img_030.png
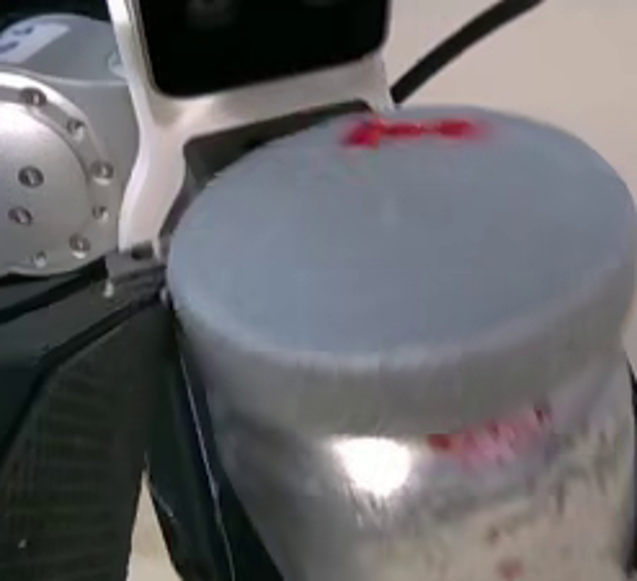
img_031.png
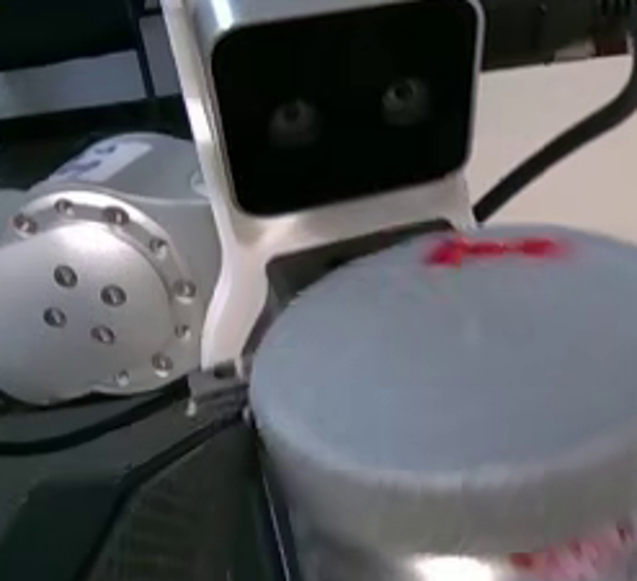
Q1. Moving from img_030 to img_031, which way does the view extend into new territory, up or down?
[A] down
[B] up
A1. B

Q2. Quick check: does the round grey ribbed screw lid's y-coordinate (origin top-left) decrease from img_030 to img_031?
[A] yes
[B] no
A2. B

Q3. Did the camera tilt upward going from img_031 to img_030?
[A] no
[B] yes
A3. A

